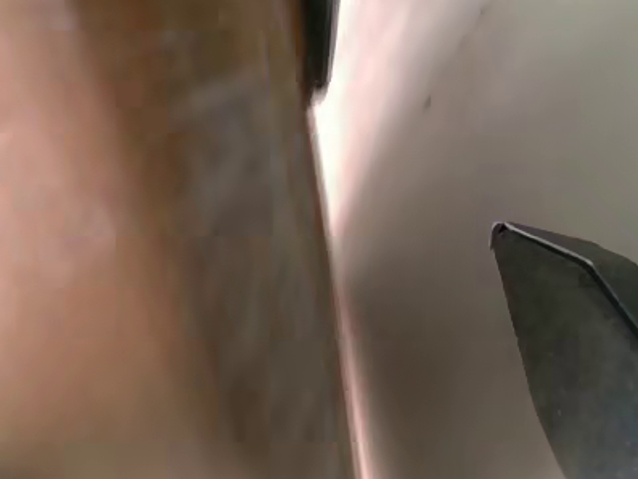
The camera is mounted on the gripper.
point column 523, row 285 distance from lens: 4 in
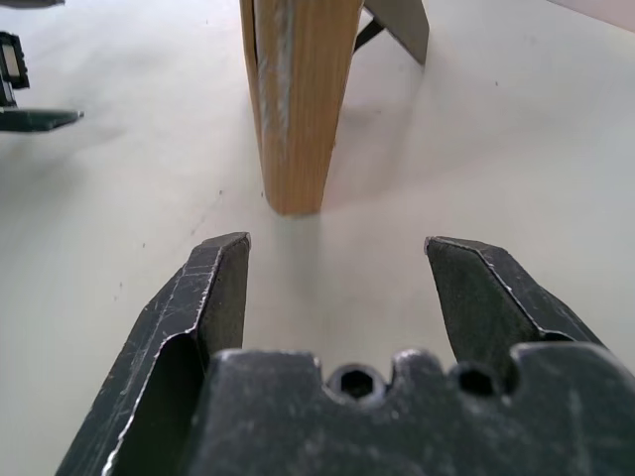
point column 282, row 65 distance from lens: 5 in
